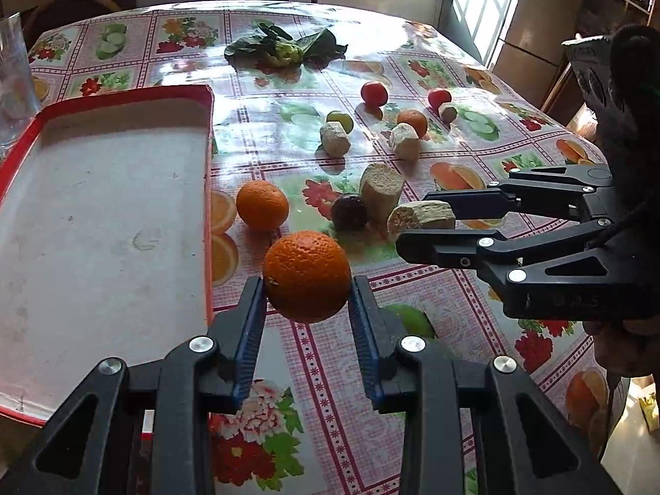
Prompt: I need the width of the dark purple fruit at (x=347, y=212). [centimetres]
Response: 2.6 cm.

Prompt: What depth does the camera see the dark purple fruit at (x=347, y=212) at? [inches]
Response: 8.4 in.

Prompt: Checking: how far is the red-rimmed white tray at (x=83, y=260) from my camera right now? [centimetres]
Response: 17.2 cm.

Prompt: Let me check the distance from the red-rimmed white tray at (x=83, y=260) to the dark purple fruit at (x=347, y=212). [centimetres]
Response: 18.9 cm.

